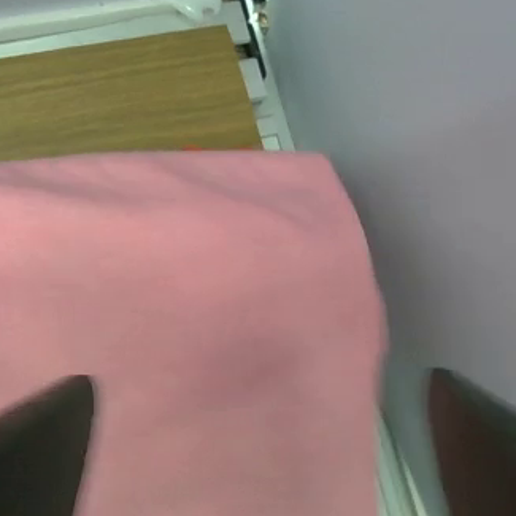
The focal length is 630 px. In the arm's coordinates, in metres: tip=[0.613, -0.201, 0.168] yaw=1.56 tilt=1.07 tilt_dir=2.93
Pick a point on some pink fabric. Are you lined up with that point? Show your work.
Pink fabric: pixel (199, 280)
Going straight down, the gripper lands at: (182, 394)
Error right in the picture ~ 0.006 m
Error up in the picture ~ 0.045 m
Picture right, in the arm's axes = (cos(yaw), sin(yaw)) = (cos(1.56), sin(1.56)) = (0.011, 1.000)
Picture up, in the arm's axes = (-sin(yaw), cos(yaw)) = (-1.000, 0.011)
Move = error right * picture right + error up * picture up = 0.006 * (0.011, 1.000) + 0.045 * (-1.000, 0.011) = (-0.045, 0.006) m
New position = tip + move = (0.613, -0.201) + (-0.045, 0.006) = (0.568, -0.195) m
Distance to move = sqrt((-0.045)**2 + 0.006**2) = 0.045 m
Lined up (within 0.02 m)? 0.045 >= 0.02, so no
